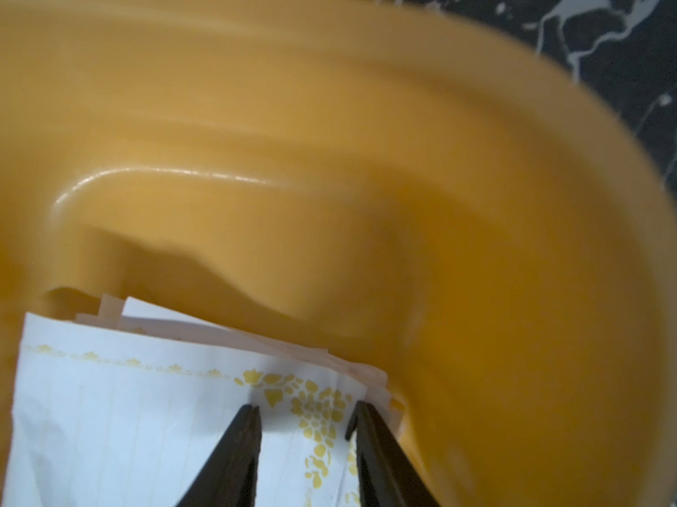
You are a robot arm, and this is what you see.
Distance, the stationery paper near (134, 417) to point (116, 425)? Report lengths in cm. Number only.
0.6
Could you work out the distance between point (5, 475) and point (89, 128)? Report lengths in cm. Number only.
10.5
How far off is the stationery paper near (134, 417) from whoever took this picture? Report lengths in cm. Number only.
8.5
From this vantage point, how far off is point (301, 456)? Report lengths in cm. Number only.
9.4
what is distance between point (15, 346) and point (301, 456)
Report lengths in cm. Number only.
9.6
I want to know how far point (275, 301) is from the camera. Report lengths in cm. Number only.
9.4
